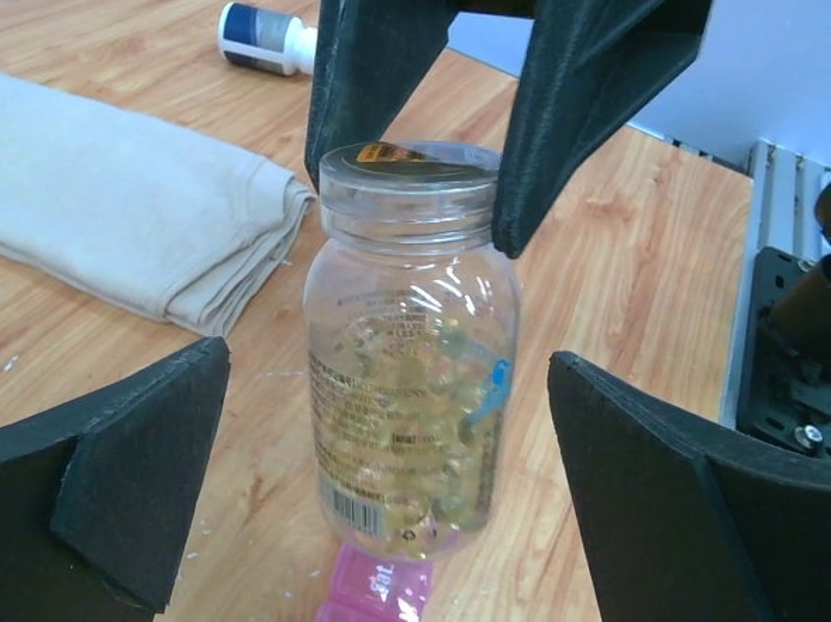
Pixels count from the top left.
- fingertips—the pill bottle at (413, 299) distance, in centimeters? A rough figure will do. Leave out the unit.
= 5
